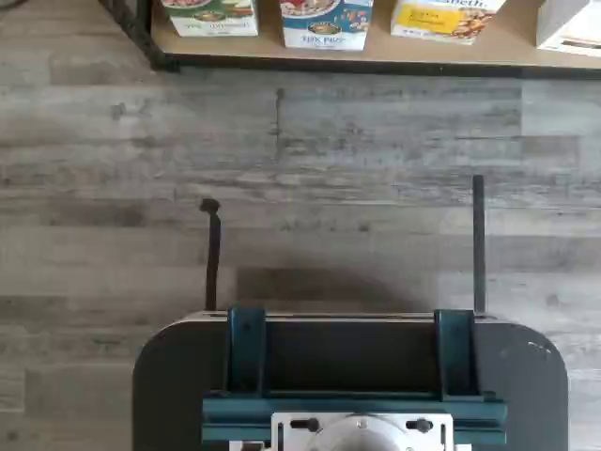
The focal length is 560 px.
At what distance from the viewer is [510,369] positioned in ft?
2.10

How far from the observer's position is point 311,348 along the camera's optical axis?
0.65 metres

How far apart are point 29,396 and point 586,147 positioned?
1.05 m

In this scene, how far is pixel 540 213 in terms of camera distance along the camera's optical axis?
38.37 inches

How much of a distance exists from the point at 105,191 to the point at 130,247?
10.8 centimetres

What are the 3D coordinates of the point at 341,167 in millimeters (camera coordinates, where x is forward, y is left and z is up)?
(984, -57, 119)

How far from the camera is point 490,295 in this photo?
0.97 meters

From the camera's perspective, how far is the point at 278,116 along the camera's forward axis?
3.242ft

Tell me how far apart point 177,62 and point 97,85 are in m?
0.15

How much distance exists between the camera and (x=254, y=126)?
38.93 inches

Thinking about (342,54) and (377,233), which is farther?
(377,233)

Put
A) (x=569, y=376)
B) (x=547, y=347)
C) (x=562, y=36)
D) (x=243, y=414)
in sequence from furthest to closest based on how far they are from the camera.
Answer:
1. (x=569, y=376)
2. (x=562, y=36)
3. (x=547, y=347)
4. (x=243, y=414)

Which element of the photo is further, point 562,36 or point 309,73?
point 309,73

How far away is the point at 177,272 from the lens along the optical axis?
0.99m

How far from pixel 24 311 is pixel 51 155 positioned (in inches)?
10.82

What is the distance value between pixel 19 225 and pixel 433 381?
2.483 ft

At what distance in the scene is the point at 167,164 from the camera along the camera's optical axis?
0.99 m

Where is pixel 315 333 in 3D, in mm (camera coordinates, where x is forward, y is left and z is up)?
(649, -7, -111)

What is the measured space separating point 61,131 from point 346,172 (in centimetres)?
50.4

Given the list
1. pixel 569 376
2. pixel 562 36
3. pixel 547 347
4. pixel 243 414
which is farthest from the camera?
pixel 569 376

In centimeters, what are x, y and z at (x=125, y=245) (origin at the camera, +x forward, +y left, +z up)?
(99.1, 32.0, -1.7)

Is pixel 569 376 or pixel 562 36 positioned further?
pixel 569 376

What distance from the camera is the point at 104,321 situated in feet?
3.25
